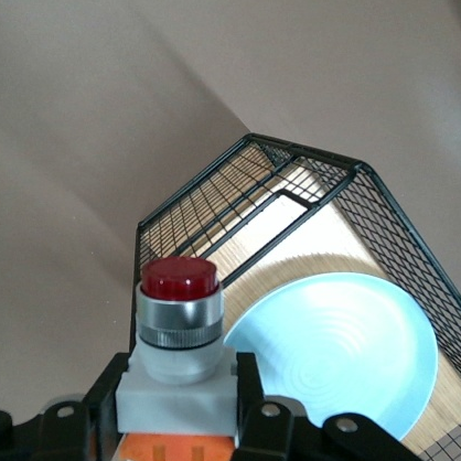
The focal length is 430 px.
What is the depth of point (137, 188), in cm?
44.7
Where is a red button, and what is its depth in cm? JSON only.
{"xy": [180, 278], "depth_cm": 13.5}
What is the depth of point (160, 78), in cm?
42.1
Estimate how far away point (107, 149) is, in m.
0.433
